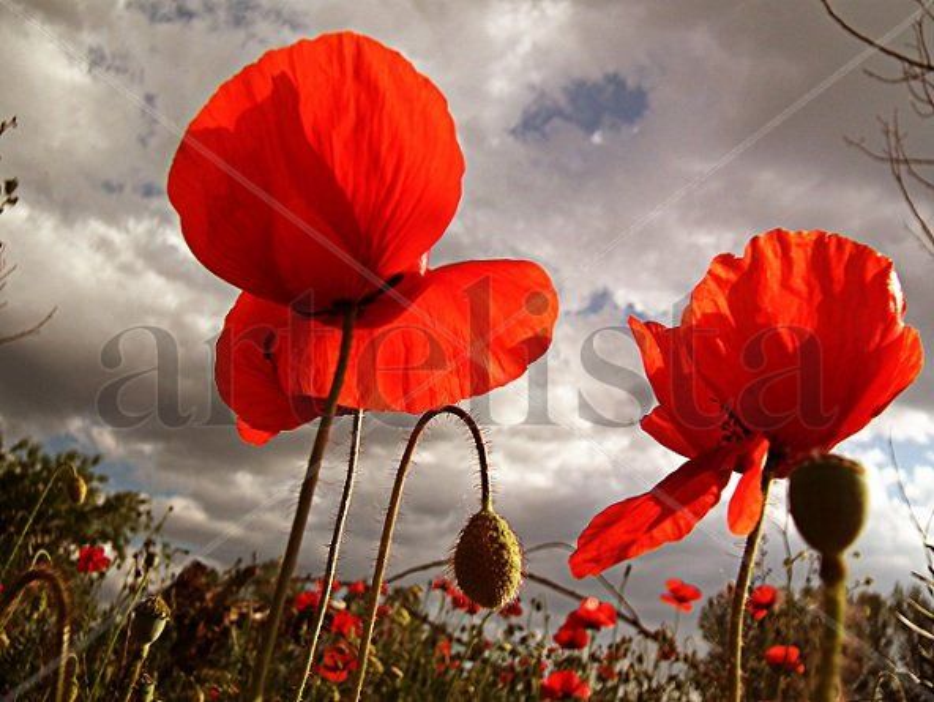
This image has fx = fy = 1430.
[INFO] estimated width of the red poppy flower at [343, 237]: 70 mm
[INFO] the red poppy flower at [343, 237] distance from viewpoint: 259 mm
